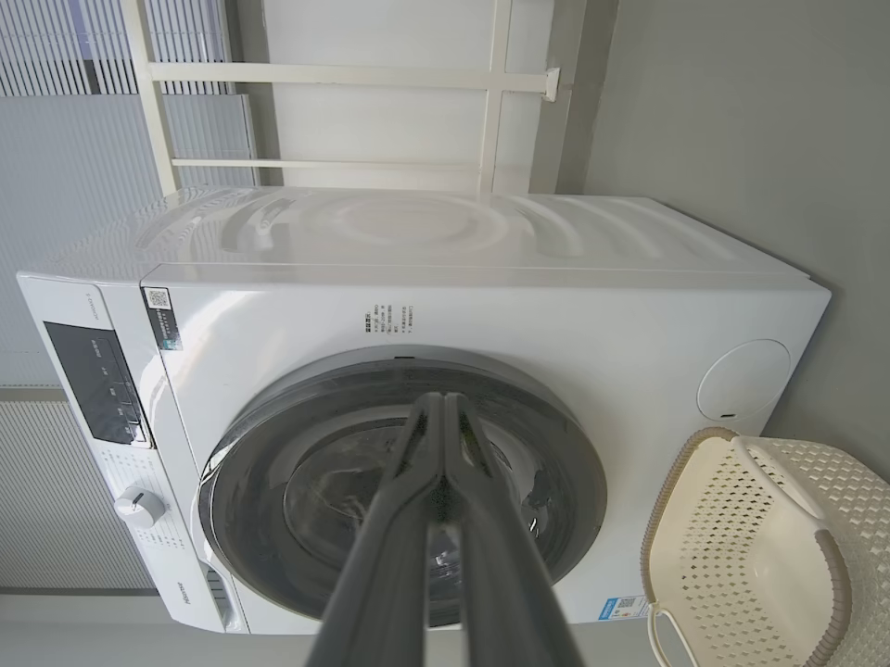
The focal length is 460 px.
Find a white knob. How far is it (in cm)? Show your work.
Location: (141, 508)
Endpoints: (123, 491), (155, 522)
Apparent span = sqrt((155 - 123)^2 + (522 - 491)^2) = 45 px
Actual span: about 4.9 cm
Depth = focal length * actual span / apparent span = 460 * 4.9 / 45 = 50.1 cm
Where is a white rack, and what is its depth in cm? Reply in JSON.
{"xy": [357, 75], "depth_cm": 78.2}
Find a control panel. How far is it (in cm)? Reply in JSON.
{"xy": [100, 380], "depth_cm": 42.9}
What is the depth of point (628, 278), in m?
0.413
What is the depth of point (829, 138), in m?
0.428
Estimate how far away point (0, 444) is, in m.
1.190
